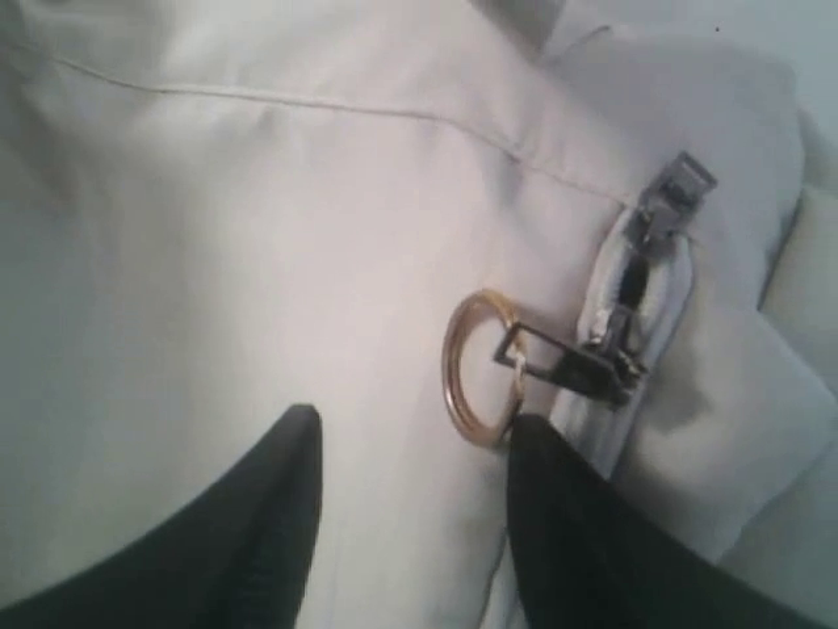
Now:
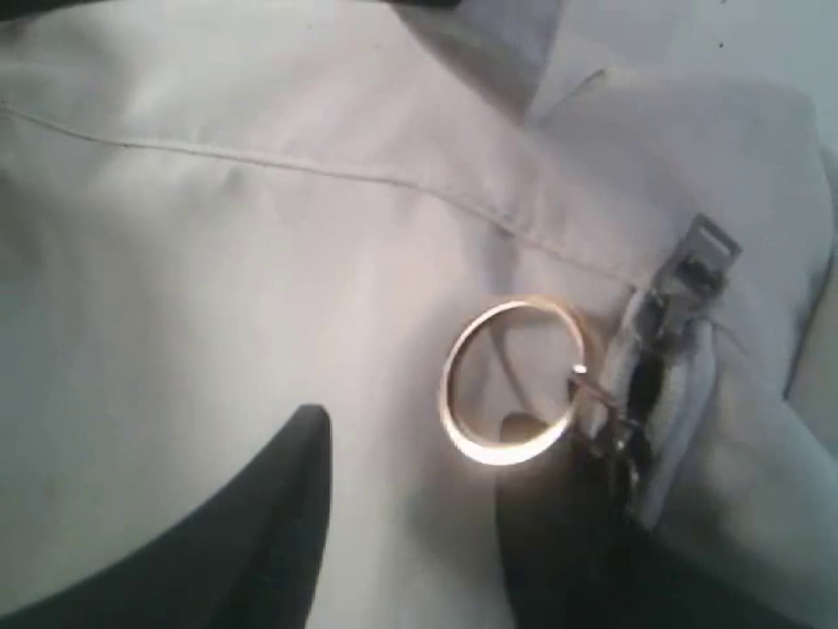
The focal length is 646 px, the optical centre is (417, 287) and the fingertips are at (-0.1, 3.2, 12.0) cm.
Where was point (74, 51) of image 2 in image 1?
[115, 1]
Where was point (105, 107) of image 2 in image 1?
[144, 54]
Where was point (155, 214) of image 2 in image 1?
[188, 155]
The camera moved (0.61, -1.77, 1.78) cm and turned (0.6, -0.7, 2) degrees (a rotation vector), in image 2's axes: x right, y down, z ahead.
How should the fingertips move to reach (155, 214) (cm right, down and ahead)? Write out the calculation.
Match in image 1: (188, 155)
Lens distortion: small
With the camera's turn undone = (188, 155) rotated by (-0.6, 0.7, -2) degrees = (193, 170)
Shift in y = 170 - 214 = -44 px
Pixels from centre = 170 - 287 = -117 px
Depth = (focal length × move down - pixels from centre × move ahead) / shift = (646 × (-1.77) - (-117) × 1.78) / (-44) = (-1143.42 - (-208.26)) / (-44) = -935.16 / (-44) = 21.3 cm
Right of the camera = (x - centre x) × depth / focal length = (155 - 417) × 21.3 / 646 = -8.6 cm
Down from the camera = (y - centre y) × depth / focal length = (214 - 287) × 21.3 / 646 = -2.4 cm
Offset = (right, down, depth) - fingertips = (-8.6, -2.4, 21.3) - (-0.1, 3.2, 12.0) = (-8.5, -5.6, 9.3) cm
Would the fingertips close on that exact spot? no
